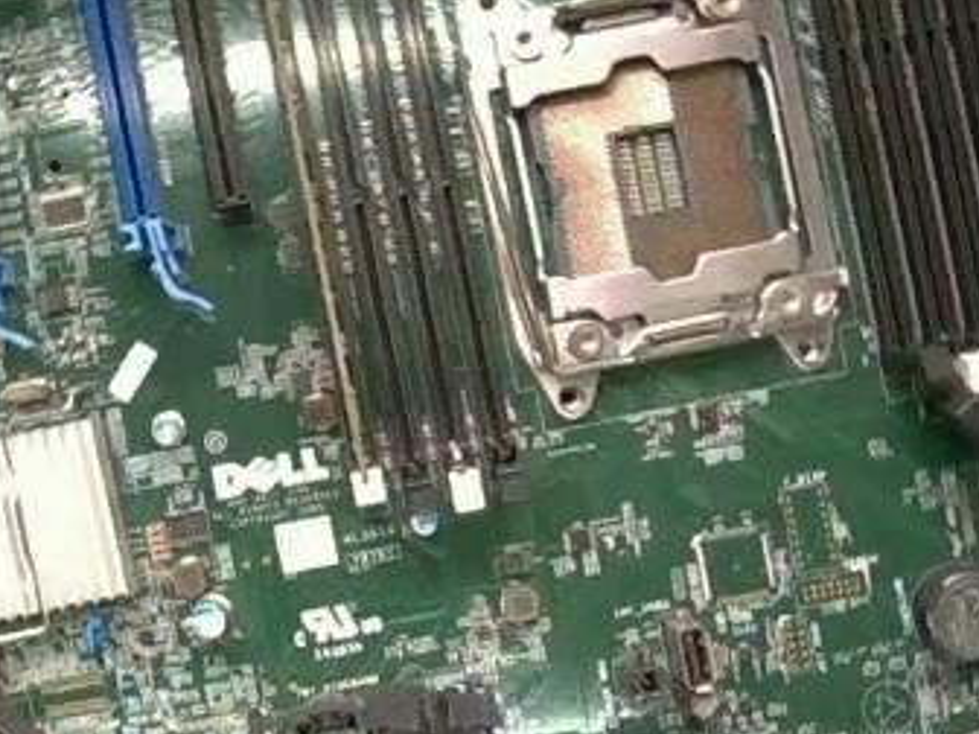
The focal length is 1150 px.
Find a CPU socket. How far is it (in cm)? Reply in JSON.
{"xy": [657, 208], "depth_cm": 26.3}
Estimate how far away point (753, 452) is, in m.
0.265
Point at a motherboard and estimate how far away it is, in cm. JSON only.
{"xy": [423, 237], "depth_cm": 26.3}
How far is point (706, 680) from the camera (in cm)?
25.4
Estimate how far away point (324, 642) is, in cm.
26.7
